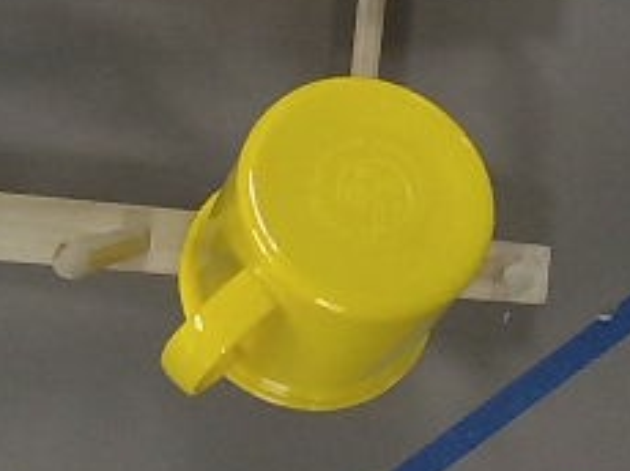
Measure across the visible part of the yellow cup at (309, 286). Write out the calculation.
Physical span ≈ 9.6 cm
Opposite edges: (243, 389), (429, 101)
Span in the image = √((429 − 243)² + (389 − 101)²) = 343 px
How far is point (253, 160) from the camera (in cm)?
31.0
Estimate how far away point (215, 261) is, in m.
0.337
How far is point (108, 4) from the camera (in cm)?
42.2
